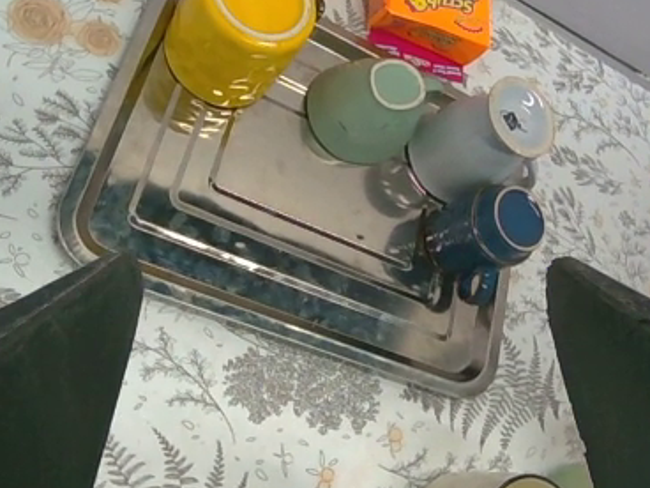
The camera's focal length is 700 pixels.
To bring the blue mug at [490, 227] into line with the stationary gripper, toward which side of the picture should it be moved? Left
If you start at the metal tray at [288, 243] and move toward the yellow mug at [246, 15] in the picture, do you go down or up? Up
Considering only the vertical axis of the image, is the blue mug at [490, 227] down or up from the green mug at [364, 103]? Down
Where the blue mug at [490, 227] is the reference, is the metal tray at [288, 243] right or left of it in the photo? Left
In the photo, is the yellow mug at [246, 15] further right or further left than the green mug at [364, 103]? Left
